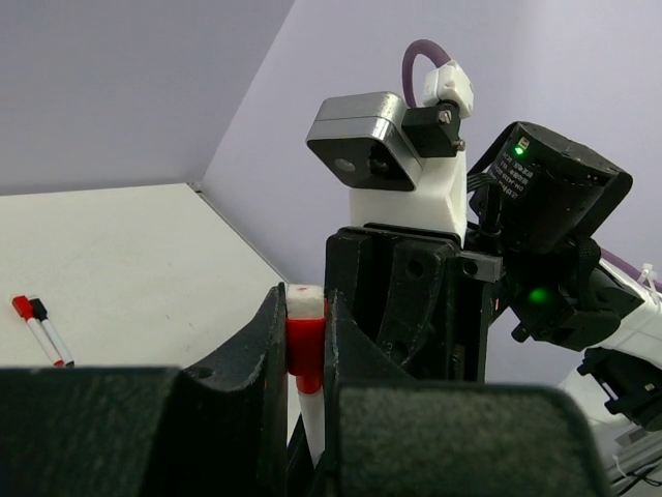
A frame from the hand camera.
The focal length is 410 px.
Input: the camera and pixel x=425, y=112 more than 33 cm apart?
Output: no
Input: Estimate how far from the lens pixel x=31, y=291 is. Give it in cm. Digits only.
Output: 51.9
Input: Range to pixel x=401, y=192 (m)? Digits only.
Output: 0.182
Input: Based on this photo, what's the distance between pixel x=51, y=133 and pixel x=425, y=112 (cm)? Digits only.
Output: 65.6
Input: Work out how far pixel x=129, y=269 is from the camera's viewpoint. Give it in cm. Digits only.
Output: 64.2
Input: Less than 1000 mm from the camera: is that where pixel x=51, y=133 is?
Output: yes
